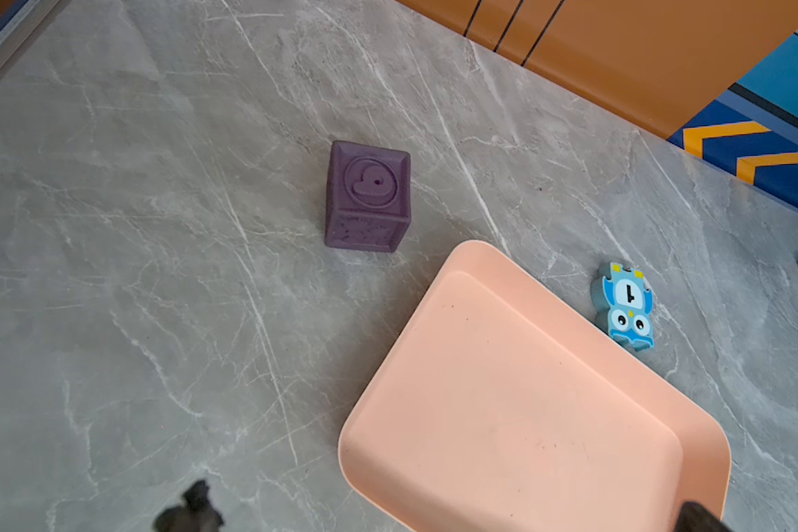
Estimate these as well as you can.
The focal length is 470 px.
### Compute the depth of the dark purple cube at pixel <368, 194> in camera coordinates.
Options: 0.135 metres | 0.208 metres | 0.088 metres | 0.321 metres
0.321 metres

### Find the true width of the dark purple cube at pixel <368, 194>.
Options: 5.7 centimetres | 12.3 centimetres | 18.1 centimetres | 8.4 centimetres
5.7 centimetres

